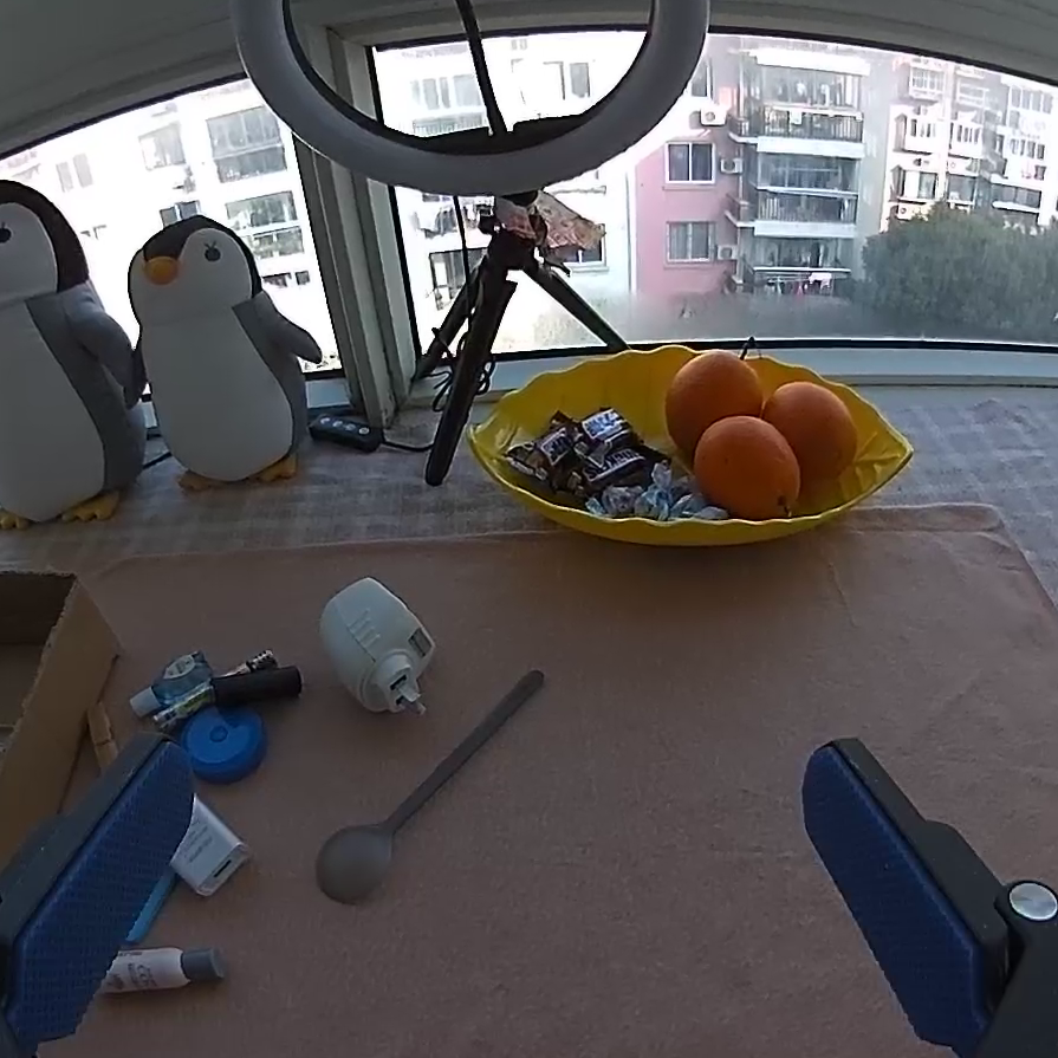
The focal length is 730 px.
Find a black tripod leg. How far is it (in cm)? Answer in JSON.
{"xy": [494, 286], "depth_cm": 48.2}
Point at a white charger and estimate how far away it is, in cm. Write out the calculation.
Position in the image: (376, 644)
Opposite edges: (343, 681), (418, 621)
Apparent size = √((418 − 343)² + (681 − 621)²) = 96 px
Actual size ≈ 5.0 cm
Depth = focal length × actual size / apparent size = 730 × 5.0 / 96 = 38.0 cm
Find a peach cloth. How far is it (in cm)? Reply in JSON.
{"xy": [607, 1007], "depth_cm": 25.3}
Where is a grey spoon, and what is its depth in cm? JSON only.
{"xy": [357, 857], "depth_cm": 31.8}
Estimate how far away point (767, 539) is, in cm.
42.8
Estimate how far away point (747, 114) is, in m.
0.495
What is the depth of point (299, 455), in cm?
59.9
